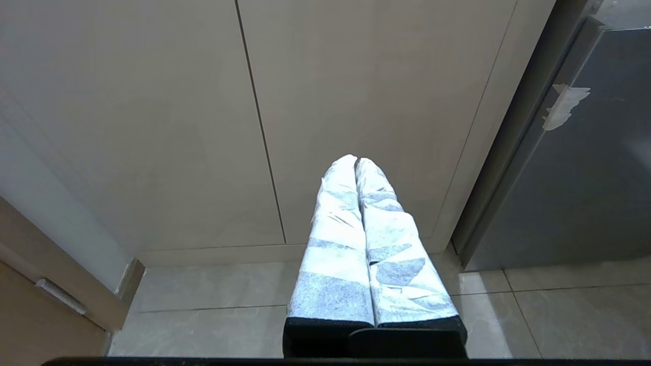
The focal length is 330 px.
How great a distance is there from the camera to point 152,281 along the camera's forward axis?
3.724 feet

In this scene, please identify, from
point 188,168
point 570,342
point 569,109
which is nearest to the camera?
point 569,109

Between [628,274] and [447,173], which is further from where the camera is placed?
[628,274]

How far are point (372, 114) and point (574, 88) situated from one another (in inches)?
14.57

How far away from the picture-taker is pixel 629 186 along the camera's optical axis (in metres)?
0.83

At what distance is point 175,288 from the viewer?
1121 millimetres

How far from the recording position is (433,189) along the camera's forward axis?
93.4cm

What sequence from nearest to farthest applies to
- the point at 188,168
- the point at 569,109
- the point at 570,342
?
1. the point at 569,109
2. the point at 188,168
3. the point at 570,342

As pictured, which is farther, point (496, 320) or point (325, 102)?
point (496, 320)

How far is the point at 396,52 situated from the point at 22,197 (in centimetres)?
82.0

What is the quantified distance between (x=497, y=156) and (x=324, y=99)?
46.7cm

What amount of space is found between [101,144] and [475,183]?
37.53 inches

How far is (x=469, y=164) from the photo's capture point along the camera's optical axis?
865 mm

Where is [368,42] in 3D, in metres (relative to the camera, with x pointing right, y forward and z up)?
(0.078, 0.610, 0.259)

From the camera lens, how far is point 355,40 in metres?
0.61

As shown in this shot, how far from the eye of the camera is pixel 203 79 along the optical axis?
644 mm

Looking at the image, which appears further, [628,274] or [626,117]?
[628,274]

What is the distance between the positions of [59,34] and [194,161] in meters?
0.34

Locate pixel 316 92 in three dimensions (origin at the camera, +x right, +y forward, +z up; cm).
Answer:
(-1.8, 68.5, 19.0)

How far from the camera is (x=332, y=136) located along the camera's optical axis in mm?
773

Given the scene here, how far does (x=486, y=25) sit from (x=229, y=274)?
101.6 cm

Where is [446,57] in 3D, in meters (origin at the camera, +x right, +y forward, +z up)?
(0.230, 0.638, 0.245)

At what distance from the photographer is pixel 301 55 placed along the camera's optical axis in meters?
0.62
